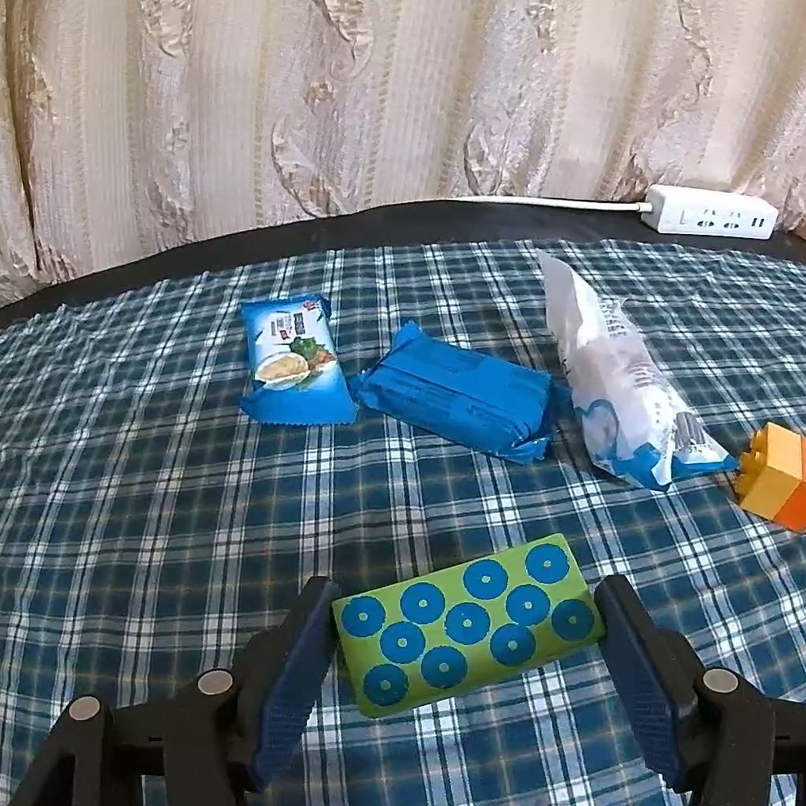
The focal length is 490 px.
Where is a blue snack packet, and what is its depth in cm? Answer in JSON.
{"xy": [470, 397], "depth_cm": 21.4}
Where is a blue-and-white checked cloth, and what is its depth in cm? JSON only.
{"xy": [60, 512], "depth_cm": 18.3}
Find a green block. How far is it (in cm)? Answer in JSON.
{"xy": [466, 627], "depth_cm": 10.6}
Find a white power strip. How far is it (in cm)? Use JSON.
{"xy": [673, 211], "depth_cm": 41.1}
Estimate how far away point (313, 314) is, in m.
0.26
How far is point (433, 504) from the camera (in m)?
0.20
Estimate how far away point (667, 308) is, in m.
0.32
